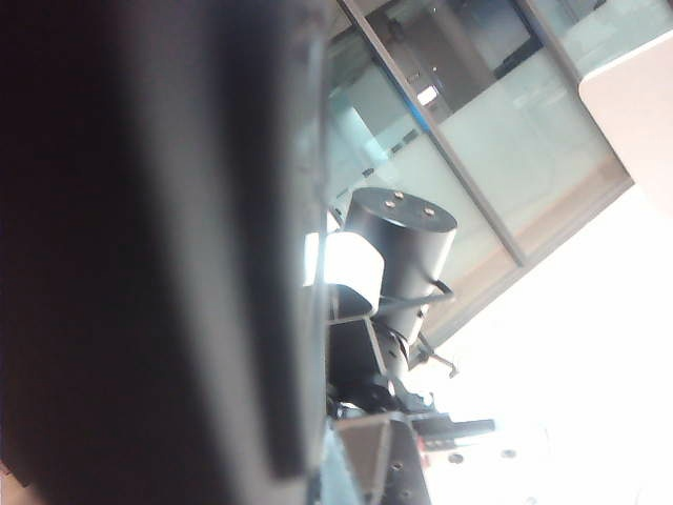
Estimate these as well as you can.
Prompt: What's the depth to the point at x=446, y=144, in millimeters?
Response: 3137 mm

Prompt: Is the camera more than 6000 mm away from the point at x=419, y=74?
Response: No

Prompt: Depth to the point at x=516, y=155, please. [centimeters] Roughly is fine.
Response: 323 cm

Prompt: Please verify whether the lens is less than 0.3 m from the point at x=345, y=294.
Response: Yes

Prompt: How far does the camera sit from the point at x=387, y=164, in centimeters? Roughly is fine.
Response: 313 cm

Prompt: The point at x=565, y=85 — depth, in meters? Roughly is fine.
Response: 3.25 m

